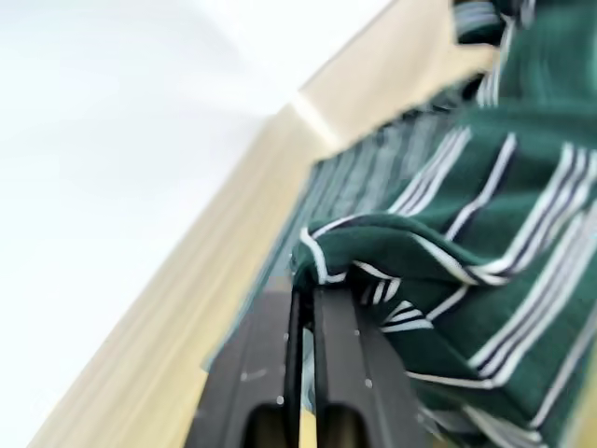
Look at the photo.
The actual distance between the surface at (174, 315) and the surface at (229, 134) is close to 0.53m.
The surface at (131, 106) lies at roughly 0.64m from the camera.
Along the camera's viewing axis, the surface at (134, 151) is 0.64m out.
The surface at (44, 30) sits 0.54m from the camera.
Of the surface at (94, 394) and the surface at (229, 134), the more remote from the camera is the surface at (229, 134).
